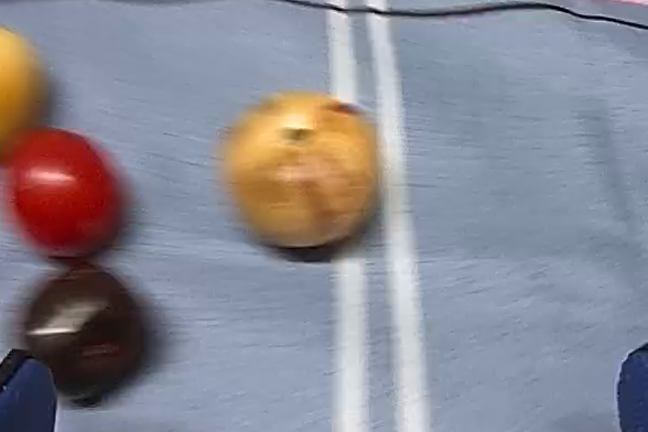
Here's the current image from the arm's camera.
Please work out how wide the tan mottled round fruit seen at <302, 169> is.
Looks like 3.7 cm.
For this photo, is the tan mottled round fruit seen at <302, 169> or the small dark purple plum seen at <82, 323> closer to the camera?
The small dark purple plum is closer.
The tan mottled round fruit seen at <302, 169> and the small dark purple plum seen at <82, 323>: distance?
Looks like 6.0 cm.
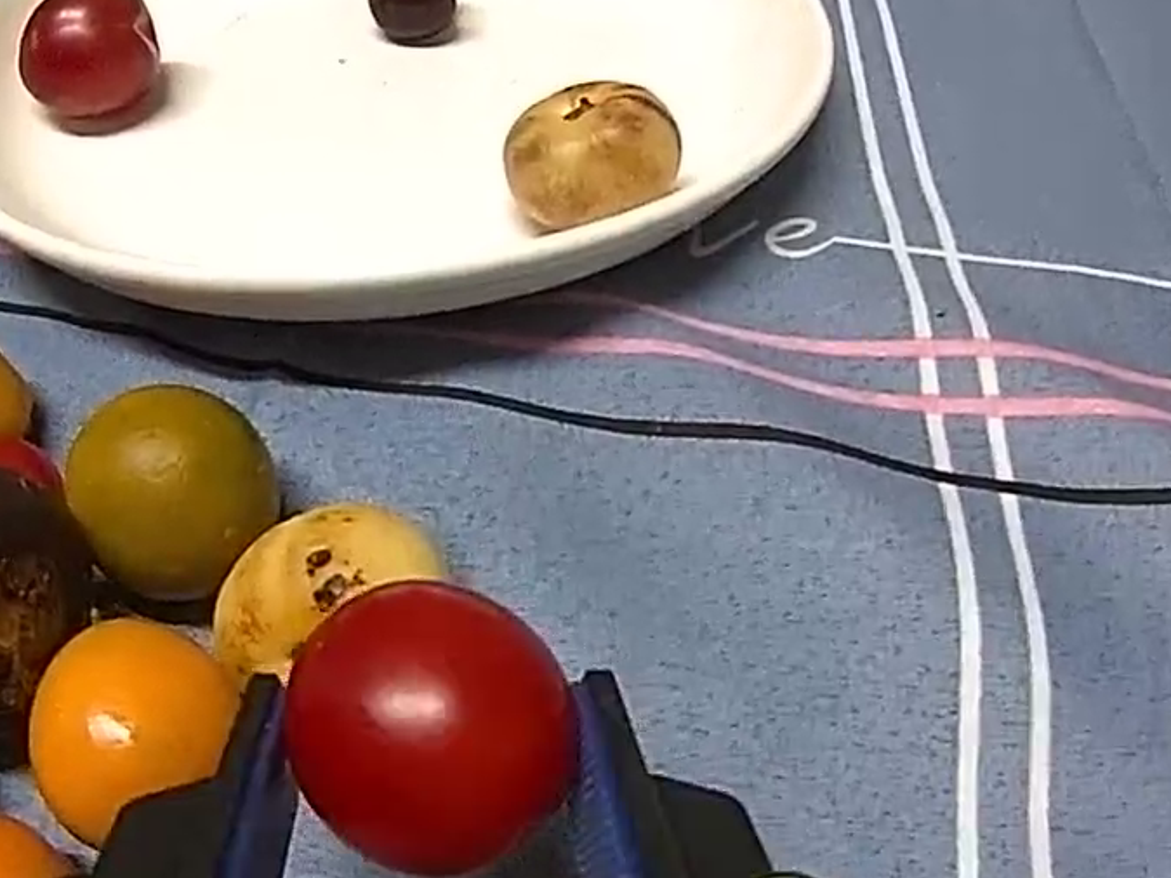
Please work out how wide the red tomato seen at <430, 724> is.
Looks like 3.1 cm.
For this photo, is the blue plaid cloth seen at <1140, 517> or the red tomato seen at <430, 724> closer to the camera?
The red tomato is closer.
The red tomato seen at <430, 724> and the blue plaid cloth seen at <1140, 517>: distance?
Looks like 16.2 cm.
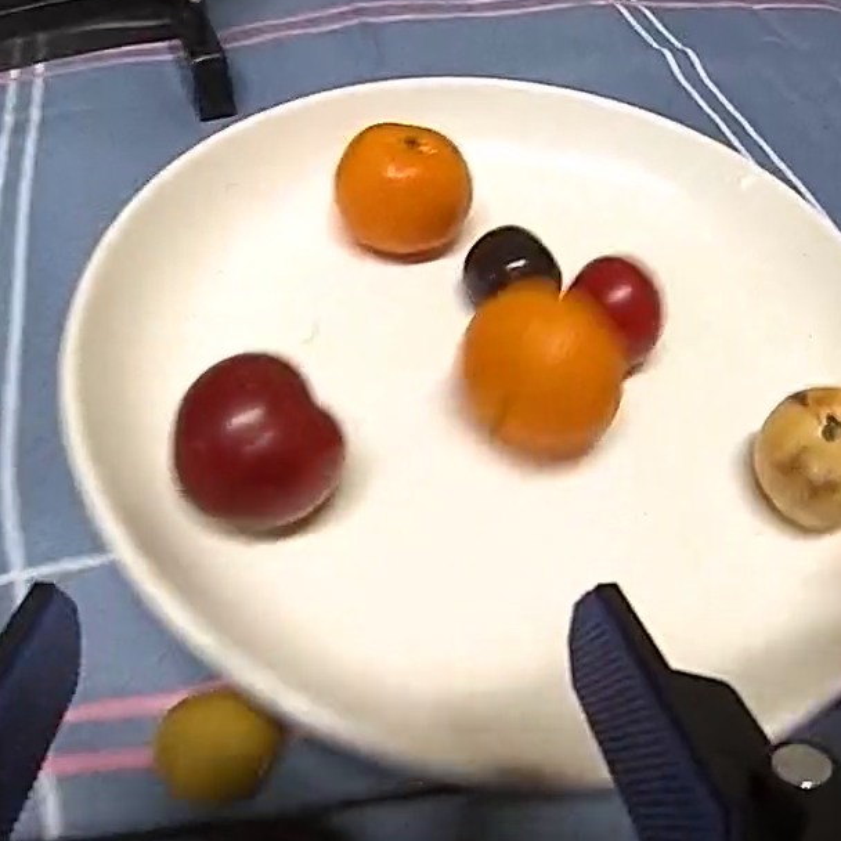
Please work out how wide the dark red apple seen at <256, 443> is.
Looks like 3.8 cm.
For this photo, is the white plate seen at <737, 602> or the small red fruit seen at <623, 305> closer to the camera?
The white plate is closer.
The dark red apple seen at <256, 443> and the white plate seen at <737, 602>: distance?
Looks like 13.1 cm.
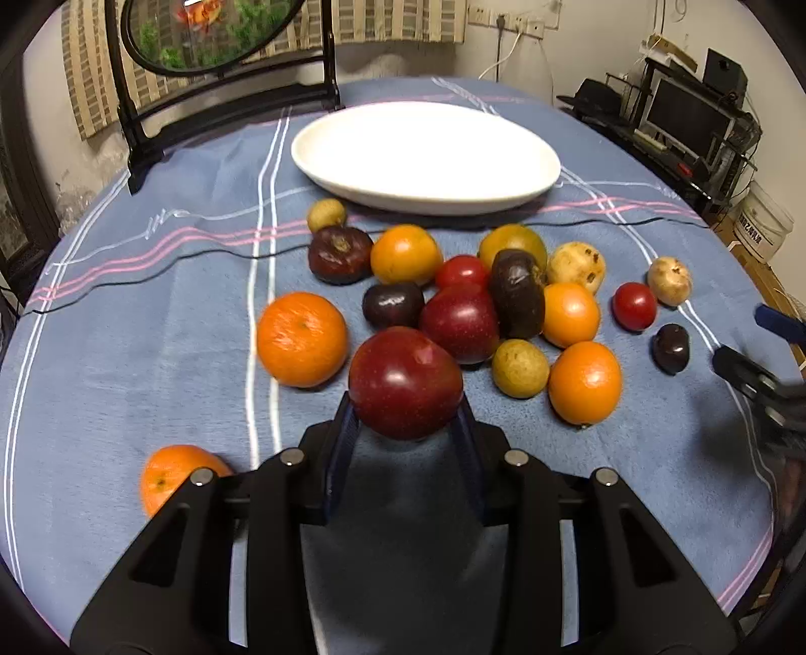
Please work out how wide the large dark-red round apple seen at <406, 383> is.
Looks like 3.7 cm.
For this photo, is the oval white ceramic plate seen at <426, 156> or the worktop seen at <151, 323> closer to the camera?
The worktop is closer.
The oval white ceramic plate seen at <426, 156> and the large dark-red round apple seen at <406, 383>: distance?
Looks like 25.9 cm.
